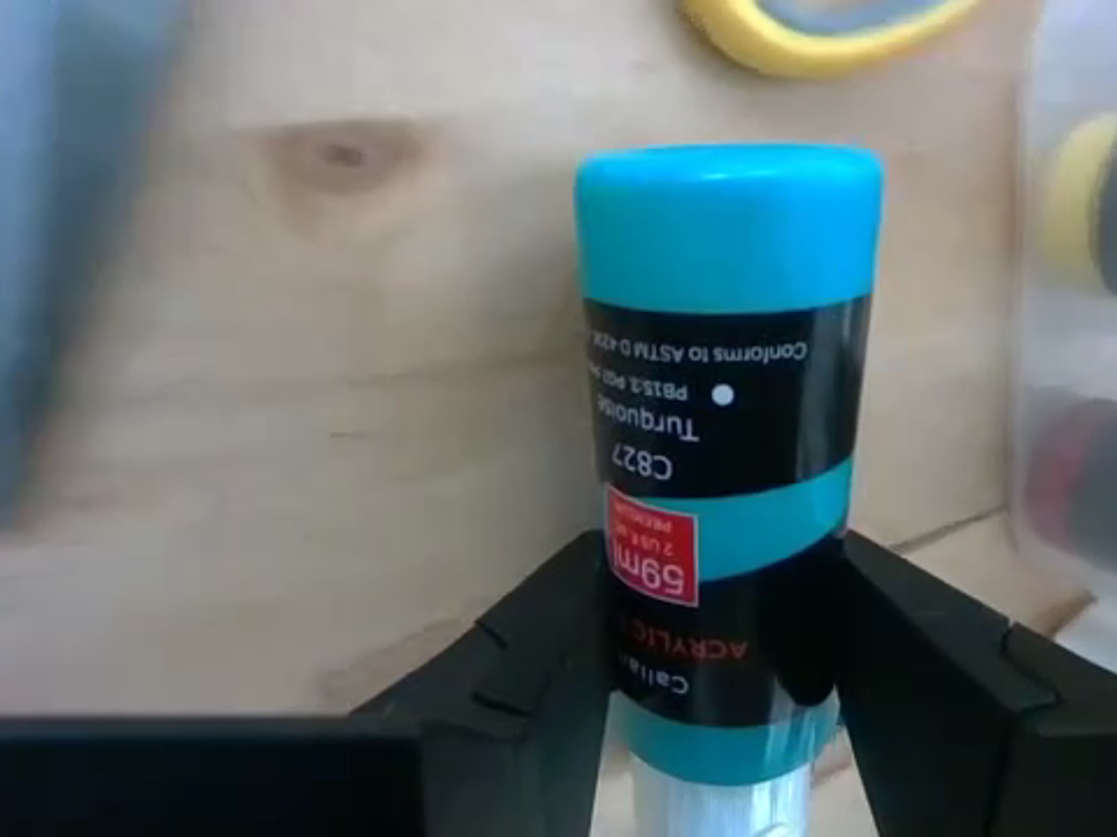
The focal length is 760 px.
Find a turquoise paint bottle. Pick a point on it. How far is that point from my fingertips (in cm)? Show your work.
Where the fingertips would meet: at (724, 558), depth ≈ 11.0 cm
Turquoise paint bottle: at (727, 229), depth ≈ 7.6 cm
Ahead = object depth − fingertip depth = 7.6 − 11.0 = -3.4 cm
Right of the fingertips ≈ -0.3 cm
Down from the fingertips ≈ -3.9 cm
Total distance = √(ahead² + right² + down²) = √((-3.4)² + (-0.3)² + (-3.9)²) = 5.2 cm
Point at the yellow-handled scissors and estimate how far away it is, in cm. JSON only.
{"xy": [794, 43], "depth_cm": 10.4}
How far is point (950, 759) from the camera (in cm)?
6.9
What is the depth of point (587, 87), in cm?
9.8
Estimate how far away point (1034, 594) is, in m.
0.17
